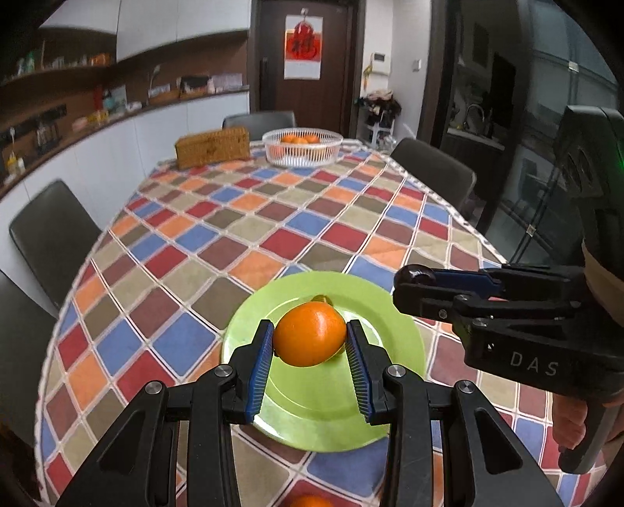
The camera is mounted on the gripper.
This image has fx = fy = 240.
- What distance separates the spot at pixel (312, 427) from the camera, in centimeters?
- 17.8 centimeters
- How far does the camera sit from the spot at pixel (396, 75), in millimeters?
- 1493 millimeters
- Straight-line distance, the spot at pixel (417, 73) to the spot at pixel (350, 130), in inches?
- 33.5 inches
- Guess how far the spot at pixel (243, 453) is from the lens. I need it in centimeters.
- 16.5 centimeters
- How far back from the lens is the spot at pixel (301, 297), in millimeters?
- 292 millimeters
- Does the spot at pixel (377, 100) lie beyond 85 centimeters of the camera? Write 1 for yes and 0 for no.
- 1
